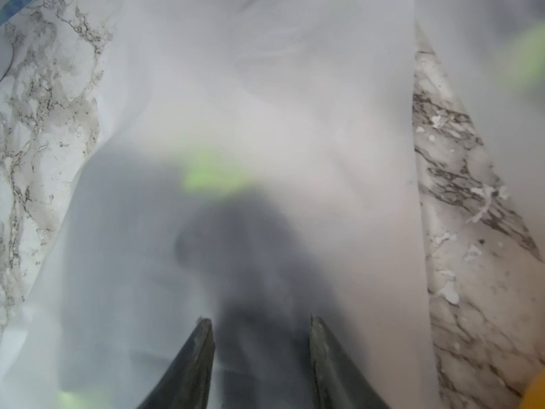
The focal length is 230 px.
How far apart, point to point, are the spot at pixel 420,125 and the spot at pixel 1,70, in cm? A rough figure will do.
Around 44 centimeters.
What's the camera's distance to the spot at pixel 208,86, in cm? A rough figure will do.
Around 19 centimeters.
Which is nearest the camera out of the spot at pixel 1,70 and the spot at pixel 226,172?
The spot at pixel 226,172.
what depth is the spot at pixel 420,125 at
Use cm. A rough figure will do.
Around 16 centimeters.
